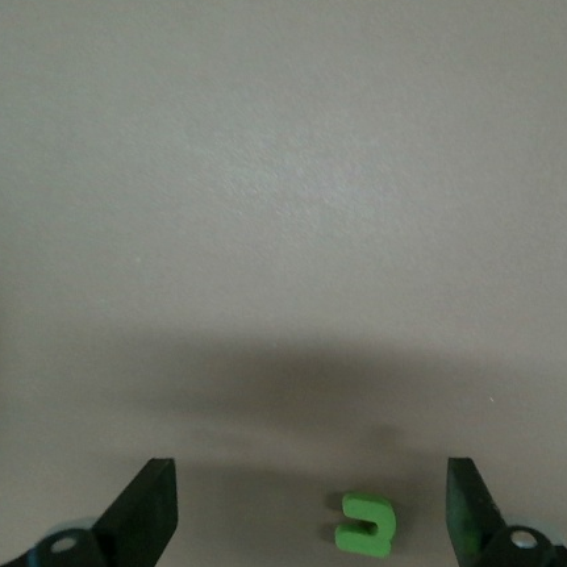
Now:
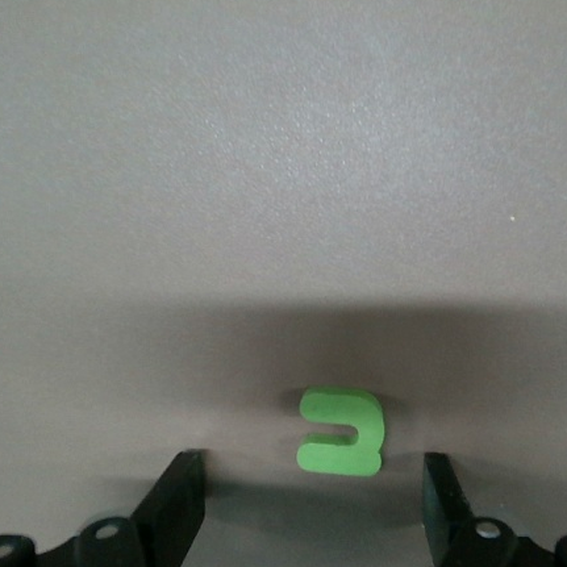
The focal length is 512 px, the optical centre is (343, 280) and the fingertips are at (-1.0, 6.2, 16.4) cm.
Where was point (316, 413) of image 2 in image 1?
[353, 513]
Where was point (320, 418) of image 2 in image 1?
[355, 516]
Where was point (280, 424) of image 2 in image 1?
[325, 515]
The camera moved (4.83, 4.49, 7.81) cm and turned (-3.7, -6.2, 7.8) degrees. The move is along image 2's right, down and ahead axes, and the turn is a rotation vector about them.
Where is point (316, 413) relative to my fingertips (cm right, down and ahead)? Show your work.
In image 1: (353, 513)
Lens distortion: small
With the camera's turn undone = (353, 513) rotated by (3.7, 6.2, -7.8) degrees = (437, 469)
Shift in x = 437 - 316 = 121 px
Pixels from centre = 437 - 343 = 94 px
Depth = (focal length · move right - pixels from centre · move ahead) / shift = (512 · 4.83 - 94 · 7.81) / 121 = (2472.96 - 734.14) / 121 = 1738.82 / 121 = 14.4 cm
Right of the camera = (x - centre x) · depth / focal length = (316 - 343) · 14.4 / 512 = -0.8 cm
Down from the camera = (y - centre y) · depth / focal length = (413 - 280) · 14.4 / 512 = 3.7 cm
From the fingertips = (right, down, depth) - fingertips = (-0.8, 3.7, 14.4) - (-1.0, 6.2, 16.4) = (0.2, -2.5, -2.0) cm
Between the fingers? no
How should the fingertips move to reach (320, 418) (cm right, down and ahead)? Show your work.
In image 1: (355, 516)
Lens distortion: small
With the camera's turn undone = (355, 516) rotated by (3.7, 6.2, -7.8) degrees = (439, 472)
Shift in x = 439 - 320 = 119 px
Pixels from centre = 439 - 343 = 96 px
Depth = (focal length · move right - pixels from centre · move ahead) / shift = (512 · 4.83 - 96 · 7.81) / 119 = (2472.96 - 749.76) / 119 = 1723.2 / 119 = 14.5 cm
Right of the camera = (x - centre x) · depth / focal length = (320 - 343) · 14.5 / 512 = -0.7 cm
Down from the camera = (y - centre y) · depth / focal length = (418 - 280) · 14.5 / 512 = 3.9 cm
From the fingertips = (right, down, depth) - fingertips = (-0.7, 3.9, 14.5) - (-1.0, 6.2, 16.4) = (0.3, -2.3, -1.9) cm
Between the fingers? no
